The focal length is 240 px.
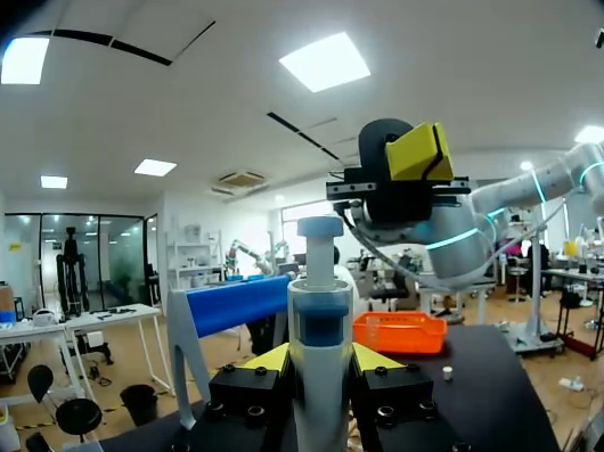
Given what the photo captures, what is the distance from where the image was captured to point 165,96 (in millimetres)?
1866

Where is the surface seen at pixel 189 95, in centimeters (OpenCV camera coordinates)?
(-111.1, -131.8, 195.1)

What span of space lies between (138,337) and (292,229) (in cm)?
458.3

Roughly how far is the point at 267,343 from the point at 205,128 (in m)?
2.481

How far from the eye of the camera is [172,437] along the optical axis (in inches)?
10.06

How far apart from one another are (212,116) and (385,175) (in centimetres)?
273.7

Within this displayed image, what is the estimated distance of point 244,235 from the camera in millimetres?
6140

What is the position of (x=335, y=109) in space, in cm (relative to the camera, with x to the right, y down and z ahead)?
(35.5, -132.8, 250.5)

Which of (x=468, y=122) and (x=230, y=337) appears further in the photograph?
(x=230, y=337)

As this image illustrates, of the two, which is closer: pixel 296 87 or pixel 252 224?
pixel 296 87

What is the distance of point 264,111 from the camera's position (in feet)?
8.015

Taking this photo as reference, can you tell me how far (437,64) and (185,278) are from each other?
201.17 inches

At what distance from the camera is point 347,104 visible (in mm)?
2391

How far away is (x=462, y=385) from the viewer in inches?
13.82

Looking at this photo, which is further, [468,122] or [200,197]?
[200,197]

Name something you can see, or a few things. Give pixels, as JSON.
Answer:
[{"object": "pipette", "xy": [320, 345]}]

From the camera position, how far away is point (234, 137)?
2.946 meters

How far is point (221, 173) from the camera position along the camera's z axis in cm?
416.6
